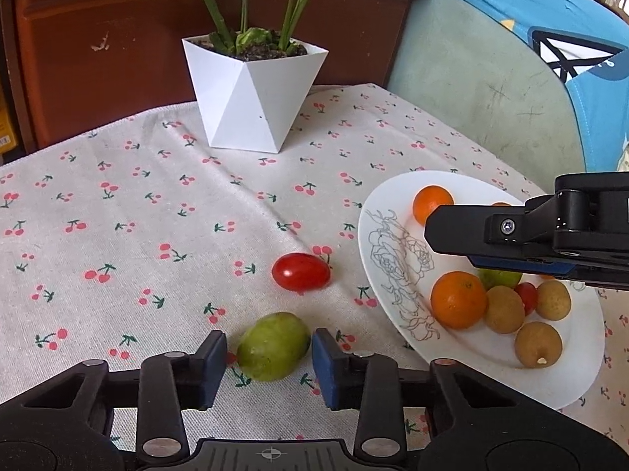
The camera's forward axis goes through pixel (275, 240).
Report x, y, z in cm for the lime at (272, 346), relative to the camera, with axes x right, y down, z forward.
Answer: (0.0, 4.0, 15.0)
